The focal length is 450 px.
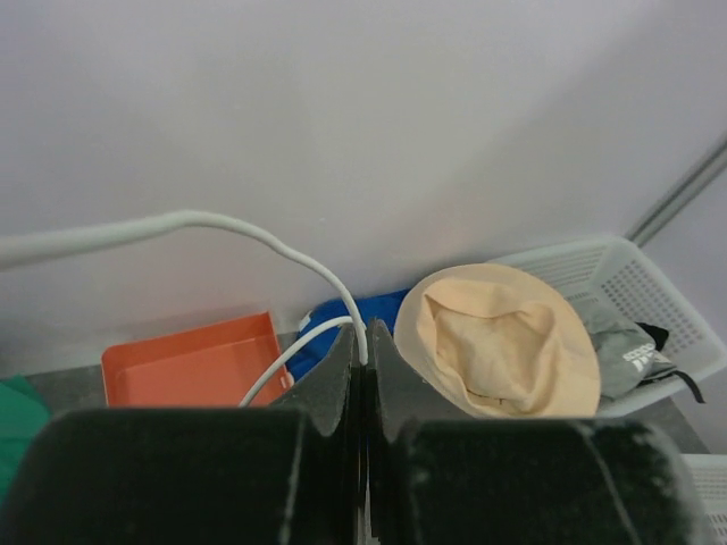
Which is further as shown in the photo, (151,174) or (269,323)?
(269,323)

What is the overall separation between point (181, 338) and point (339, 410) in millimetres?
527

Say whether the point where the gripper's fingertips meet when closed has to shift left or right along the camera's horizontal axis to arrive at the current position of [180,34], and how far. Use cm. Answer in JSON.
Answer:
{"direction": "left", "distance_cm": 13.5}

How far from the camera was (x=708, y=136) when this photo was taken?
0.626 m

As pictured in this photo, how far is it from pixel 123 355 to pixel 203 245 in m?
0.173

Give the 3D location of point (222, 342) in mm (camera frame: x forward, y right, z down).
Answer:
(592, -197, 91)

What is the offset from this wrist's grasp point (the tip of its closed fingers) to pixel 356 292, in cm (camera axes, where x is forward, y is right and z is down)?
(52.1, -1.9, 0.9)

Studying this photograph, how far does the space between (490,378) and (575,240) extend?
363 mm

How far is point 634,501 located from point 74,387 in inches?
25.12

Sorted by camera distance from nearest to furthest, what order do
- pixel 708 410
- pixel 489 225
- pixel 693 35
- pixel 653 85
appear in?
pixel 693 35
pixel 653 85
pixel 489 225
pixel 708 410

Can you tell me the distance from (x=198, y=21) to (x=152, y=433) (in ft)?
1.167

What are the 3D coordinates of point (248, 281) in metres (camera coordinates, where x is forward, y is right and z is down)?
(0.565, -0.155, 0.009)

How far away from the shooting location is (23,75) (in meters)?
0.305

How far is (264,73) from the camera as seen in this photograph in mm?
358

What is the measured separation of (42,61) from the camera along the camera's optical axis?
302mm

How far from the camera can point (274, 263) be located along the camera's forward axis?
0.555 m

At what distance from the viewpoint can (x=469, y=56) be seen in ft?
1.330

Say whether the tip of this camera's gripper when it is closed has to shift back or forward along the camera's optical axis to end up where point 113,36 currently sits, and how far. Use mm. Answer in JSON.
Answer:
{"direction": "forward", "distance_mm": 154}

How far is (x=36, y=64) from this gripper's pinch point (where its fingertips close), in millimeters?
318

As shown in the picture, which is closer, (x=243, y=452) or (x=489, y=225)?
(x=243, y=452)

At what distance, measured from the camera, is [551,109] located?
491 mm

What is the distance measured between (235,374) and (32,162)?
1.085 ft

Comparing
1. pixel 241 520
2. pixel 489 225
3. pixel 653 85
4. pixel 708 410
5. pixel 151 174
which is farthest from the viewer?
pixel 708 410

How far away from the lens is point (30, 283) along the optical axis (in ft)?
1.481

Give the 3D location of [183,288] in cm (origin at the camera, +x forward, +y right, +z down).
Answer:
(53.7, -22.6, 1.8)

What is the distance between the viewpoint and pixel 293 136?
416mm

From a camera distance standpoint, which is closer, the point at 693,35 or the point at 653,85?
the point at 693,35
